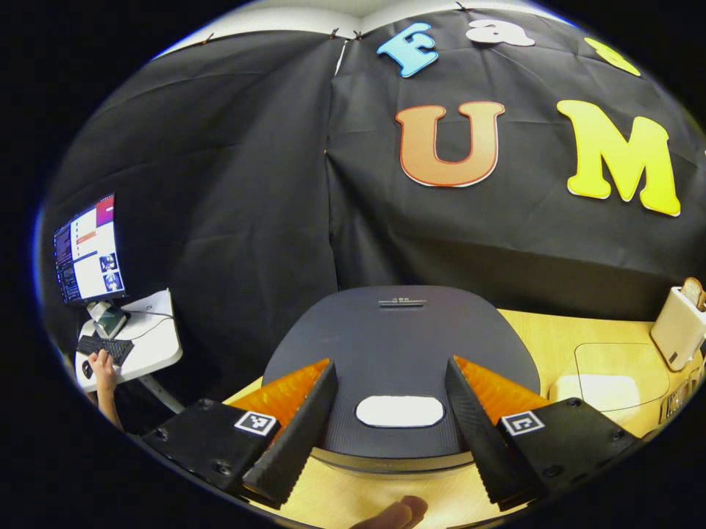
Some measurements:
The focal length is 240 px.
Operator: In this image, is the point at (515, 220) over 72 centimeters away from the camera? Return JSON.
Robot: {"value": false}
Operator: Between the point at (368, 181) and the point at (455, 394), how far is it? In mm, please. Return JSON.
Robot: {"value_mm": 644}
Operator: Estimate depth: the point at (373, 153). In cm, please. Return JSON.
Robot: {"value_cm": 61.6}
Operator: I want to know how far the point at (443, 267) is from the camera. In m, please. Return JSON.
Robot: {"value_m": 0.565}
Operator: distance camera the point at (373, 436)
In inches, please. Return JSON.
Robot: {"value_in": 3.7}
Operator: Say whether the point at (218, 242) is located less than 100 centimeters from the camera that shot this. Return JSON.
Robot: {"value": true}
